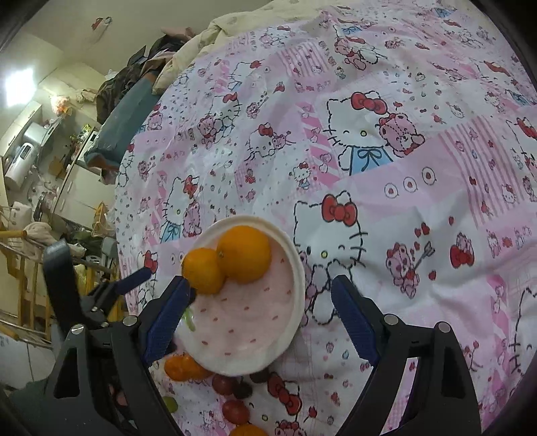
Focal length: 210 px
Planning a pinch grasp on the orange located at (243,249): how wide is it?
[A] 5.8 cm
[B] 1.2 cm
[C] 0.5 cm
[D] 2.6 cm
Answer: [A] 5.8 cm
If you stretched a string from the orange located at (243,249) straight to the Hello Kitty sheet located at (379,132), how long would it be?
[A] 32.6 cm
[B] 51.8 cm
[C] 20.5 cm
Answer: [C] 20.5 cm
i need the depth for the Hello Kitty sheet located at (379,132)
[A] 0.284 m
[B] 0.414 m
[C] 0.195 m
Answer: [C] 0.195 m
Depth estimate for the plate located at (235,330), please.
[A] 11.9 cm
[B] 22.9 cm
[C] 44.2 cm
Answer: [B] 22.9 cm
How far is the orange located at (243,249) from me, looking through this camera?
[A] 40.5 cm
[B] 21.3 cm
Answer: [B] 21.3 cm
